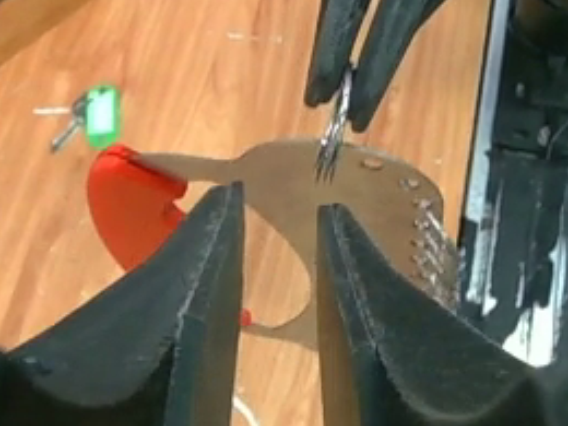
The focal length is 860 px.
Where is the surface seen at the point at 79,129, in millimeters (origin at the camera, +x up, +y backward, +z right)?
(59, -600, -145)

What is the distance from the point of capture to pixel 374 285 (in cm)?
10.2

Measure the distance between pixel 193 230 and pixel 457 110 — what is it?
48.6 centimetres

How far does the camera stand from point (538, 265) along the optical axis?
1.777 ft

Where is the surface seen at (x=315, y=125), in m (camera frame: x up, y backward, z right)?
(0.061, -0.589, 0.022)

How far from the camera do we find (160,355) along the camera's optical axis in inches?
3.15

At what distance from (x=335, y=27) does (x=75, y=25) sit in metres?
0.526

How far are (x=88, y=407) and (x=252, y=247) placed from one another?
51.3 centimetres

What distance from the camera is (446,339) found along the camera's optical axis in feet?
0.285

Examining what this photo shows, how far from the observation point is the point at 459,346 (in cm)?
8.5

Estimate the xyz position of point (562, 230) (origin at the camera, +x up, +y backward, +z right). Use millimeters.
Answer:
(-10, -547, 176)

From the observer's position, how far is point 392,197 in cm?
17.9

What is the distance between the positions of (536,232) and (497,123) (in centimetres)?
7.9

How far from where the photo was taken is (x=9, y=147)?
0.600 meters

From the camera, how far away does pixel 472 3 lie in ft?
2.011

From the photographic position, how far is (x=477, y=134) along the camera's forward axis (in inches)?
22.73
